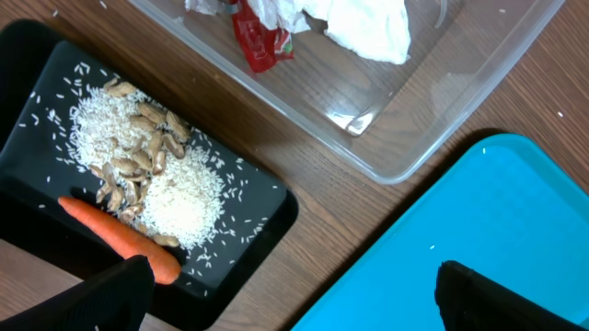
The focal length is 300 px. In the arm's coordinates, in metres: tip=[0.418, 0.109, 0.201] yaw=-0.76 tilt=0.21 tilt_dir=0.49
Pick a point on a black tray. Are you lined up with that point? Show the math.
Black tray: at (40, 58)
Spot straight below the gripper: (281, 146)
Gap right in the picture ~ -0.207 m
Gap up in the picture ~ 0.079 m
Picture right, in the arm's axes = (cos(yaw), sin(yaw)) = (cos(-0.76), sin(-0.76)) = (0.725, -0.689)
Picture up, in the arm's axes = (-sin(yaw), cos(yaw)) = (0.689, 0.725)
Move = gap right * picture right + gap up * picture up = -0.207 * (0.725, -0.689) + 0.079 * (0.689, 0.725) = (-0.096, 0.200) m
Target = tip + move = (0.418, 0.109) + (-0.096, 0.200) = (0.322, 0.309) m
Length of the move = sqrt((-0.096)**2 + 0.200**2) = 0.222 m
Lined up (within 0.02 m)? 0.222 >= 0.02, so no
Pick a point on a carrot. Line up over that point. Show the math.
Carrot: at (125, 240)
Spot straight below the gripper: (281, 146)
Gap right in the picture ~ -0.154 m
Gap up in the picture ~ -0.091 m
Picture right, in the arm's axes = (cos(yaw), sin(yaw)) = (cos(-0.76), sin(-0.76)) = (0.725, -0.689)
Picture up, in the arm's axes = (-sin(yaw), cos(yaw)) = (0.689, 0.725)
Move = gap right * picture right + gap up * picture up = -0.154 * (0.725, -0.689) + (-0.091) * (0.689, 0.725) = (-0.174, 0.040) m
Target = tip + move = (0.418, 0.109) + (-0.174, 0.040) = (0.244, 0.149) m
Length of the move = sqrt((-0.174)**2 + 0.040**2) = 0.179 m
Lined up before the move (within 0.02 m)? 0.179 >= 0.02, so no
